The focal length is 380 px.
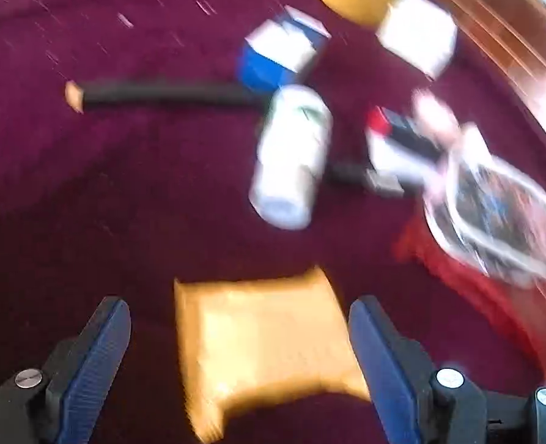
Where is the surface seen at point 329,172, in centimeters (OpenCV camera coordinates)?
(3.6, -3.0, 23.0)

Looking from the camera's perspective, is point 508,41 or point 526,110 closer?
point 526,110

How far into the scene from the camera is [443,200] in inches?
7.46

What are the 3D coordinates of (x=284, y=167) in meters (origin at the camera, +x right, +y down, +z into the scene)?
(0.006, -0.028, 0.192)

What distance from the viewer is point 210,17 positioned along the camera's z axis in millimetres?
294

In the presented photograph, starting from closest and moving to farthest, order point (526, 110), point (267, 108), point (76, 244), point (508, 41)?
point (76, 244)
point (267, 108)
point (526, 110)
point (508, 41)

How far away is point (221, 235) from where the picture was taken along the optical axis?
0.633 feet

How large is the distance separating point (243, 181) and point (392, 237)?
0.098m

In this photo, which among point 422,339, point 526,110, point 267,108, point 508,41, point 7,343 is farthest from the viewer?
point 508,41

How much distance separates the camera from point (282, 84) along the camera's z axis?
24.3 centimetres

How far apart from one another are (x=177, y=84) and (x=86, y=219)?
105 millimetres

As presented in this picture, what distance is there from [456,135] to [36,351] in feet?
0.964

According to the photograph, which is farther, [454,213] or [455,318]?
[455,318]

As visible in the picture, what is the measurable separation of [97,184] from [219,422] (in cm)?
13.6

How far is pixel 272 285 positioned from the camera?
187 millimetres

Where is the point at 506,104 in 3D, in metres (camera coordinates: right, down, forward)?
(0.286, -0.136, 0.375)

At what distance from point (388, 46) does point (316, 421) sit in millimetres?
352

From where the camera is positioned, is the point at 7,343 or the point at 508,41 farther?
the point at 508,41

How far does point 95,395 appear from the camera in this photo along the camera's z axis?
0.080 meters

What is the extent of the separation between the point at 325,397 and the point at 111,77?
0.236 metres

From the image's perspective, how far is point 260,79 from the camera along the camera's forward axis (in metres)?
0.246

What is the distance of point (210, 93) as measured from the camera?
22.7 cm

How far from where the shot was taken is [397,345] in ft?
0.302
